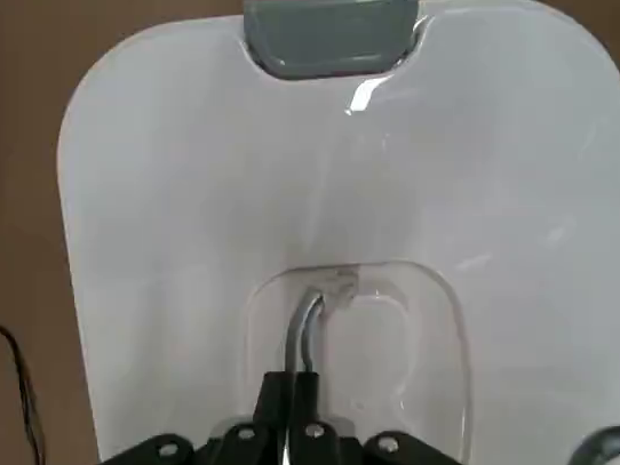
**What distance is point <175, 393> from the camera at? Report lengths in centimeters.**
I'd estimate 17.7 centimeters.

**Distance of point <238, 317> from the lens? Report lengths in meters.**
Somewhere near 0.179 meters.

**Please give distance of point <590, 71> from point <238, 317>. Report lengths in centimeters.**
About 15.7 centimeters.

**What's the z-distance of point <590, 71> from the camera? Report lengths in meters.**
The depth is 0.149 meters.

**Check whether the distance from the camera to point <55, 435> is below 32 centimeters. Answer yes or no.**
no

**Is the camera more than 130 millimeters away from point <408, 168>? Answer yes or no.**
yes

